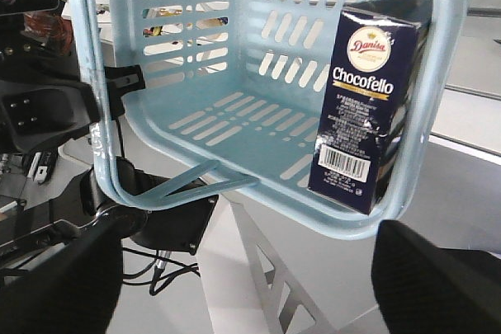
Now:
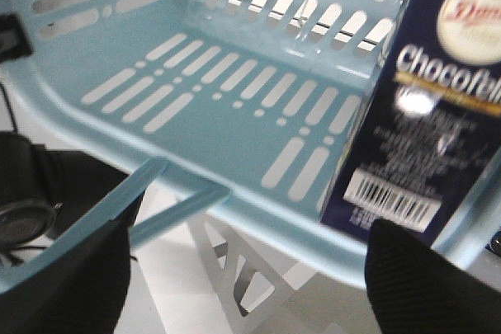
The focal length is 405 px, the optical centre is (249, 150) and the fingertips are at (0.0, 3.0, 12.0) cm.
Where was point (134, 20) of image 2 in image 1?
[208, 81]
